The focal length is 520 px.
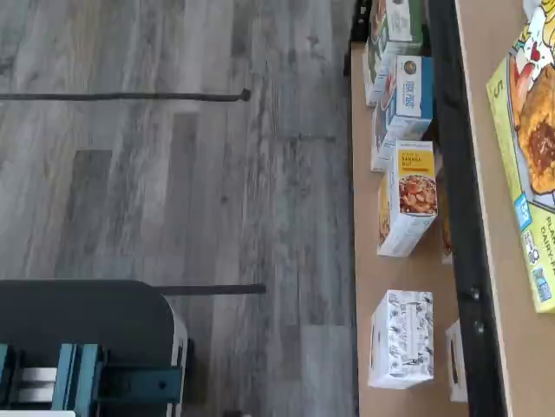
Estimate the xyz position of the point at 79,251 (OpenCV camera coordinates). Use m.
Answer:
(-0.417, 0.068, 1.065)

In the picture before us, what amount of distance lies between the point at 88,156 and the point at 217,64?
0.354 meters

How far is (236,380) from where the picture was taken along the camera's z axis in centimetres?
96.4

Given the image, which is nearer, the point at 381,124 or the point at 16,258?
the point at 381,124

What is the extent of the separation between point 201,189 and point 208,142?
0.110 metres

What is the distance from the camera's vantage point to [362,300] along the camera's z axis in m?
0.915

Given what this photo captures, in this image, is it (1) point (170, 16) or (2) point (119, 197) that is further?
(1) point (170, 16)

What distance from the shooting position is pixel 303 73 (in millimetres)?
1192

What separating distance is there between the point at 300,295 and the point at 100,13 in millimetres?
847

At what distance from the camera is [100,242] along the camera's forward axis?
1.069m

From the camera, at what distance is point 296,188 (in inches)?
42.79

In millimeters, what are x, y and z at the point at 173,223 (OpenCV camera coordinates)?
(-230, 12, 1074)

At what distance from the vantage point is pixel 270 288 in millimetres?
1019

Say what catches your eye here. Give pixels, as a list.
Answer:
- yellow-green box [528,156]

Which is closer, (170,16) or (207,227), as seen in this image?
(207,227)

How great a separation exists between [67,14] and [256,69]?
0.496m

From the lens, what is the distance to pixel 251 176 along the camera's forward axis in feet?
3.614

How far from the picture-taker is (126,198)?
1.099 m
